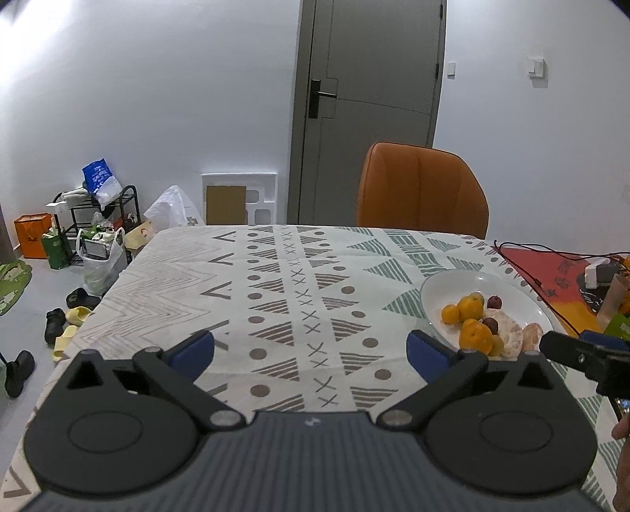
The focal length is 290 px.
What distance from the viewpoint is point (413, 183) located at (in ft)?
2.73

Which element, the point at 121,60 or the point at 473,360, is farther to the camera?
the point at 121,60

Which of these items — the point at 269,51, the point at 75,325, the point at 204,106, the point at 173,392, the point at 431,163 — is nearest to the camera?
the point at 173,392

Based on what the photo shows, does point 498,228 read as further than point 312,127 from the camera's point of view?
No

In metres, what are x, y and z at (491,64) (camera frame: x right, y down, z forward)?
(0.870, -0.963, 0.974)

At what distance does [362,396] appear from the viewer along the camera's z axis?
0.847 feet

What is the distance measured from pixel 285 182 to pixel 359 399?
62.95 inches

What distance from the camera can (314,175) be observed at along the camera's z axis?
5.626 feet

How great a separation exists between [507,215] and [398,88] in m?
0.99

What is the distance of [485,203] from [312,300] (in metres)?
0.76

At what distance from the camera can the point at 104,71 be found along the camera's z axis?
1.16m

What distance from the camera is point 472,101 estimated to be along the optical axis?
1.20 metres

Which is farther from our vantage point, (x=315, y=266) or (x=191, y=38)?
(x=191, y=38)

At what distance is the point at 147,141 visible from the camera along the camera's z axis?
1.47 meters

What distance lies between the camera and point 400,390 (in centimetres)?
26.4

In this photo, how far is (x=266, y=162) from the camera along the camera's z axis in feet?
5.41

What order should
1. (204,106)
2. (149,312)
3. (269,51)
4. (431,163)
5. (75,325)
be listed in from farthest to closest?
(204,106)
(269,51)
(75,325)
(431,163)
(149,312)

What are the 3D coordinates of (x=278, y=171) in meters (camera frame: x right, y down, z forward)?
(-0.203, -0.548, 1.681)

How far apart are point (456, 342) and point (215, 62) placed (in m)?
1.73

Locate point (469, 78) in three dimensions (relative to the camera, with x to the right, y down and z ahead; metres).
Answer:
(0.844, -0.986, 1.171)

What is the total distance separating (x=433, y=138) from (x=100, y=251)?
2128 mm

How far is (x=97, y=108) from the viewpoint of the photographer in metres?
1.28

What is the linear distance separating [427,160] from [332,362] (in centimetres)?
77.6
